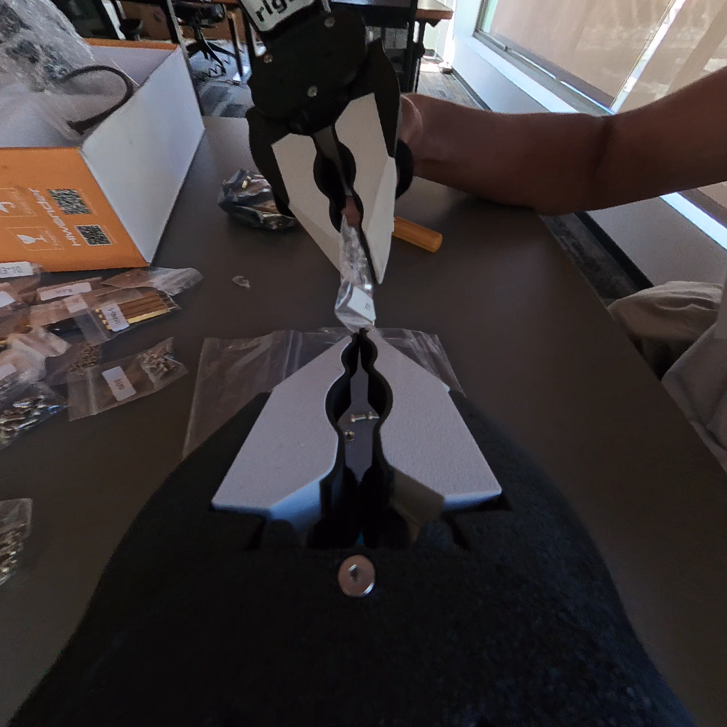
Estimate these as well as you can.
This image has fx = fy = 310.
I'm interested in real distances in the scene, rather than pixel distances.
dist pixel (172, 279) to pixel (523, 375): 10.9 in.
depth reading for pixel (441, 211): 13.8 in.
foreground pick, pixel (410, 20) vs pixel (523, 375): Pixel (523, 375).
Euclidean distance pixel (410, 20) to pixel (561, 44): 61.7 in.
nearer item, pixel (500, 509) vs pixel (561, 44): Pixel (500, 509).
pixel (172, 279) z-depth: 9.4 in.
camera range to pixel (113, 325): 8.4 in.
